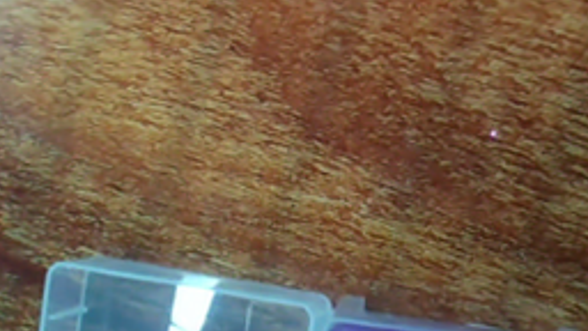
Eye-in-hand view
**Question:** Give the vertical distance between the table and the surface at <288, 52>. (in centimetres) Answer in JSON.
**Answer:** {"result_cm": 0.0}

